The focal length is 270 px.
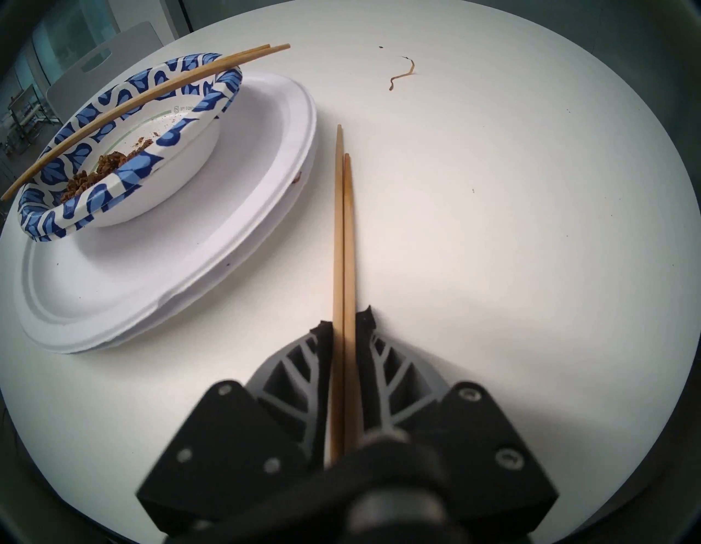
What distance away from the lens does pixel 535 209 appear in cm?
14.3

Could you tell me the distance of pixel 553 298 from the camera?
11.6cm

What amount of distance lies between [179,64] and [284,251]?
0.189 meters

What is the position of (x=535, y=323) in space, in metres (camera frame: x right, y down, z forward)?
(0.085, 0.026, 0.112)

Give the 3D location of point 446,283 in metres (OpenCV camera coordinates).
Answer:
(0.048, 0.008, 0.126)

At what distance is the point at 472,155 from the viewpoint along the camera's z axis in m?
0.171

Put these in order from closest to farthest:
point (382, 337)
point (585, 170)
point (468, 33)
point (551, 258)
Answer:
point (382, 337) → point (551, 258) → point (585, 170) → point (468, 33)

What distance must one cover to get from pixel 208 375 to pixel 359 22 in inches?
19.15

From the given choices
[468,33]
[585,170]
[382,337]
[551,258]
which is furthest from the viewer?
[468,33]

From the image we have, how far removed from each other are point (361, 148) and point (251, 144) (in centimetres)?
7.6

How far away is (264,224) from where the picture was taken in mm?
123

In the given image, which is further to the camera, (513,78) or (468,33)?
(468,33)

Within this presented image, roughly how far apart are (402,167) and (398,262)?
0.236ft

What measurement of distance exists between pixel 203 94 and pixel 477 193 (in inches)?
8.44

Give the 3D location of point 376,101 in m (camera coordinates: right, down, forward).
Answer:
(0.025, -0.139, 0.216)

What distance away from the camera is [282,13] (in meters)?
0.445

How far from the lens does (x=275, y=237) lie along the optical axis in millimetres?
150

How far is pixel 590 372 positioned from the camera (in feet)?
0.318

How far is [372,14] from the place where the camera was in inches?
14.69

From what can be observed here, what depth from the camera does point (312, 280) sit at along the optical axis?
134 millimetres

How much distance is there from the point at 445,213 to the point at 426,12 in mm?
452

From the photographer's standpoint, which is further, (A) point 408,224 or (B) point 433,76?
(B) point 433,76

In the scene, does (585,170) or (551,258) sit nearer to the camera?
(551,258)
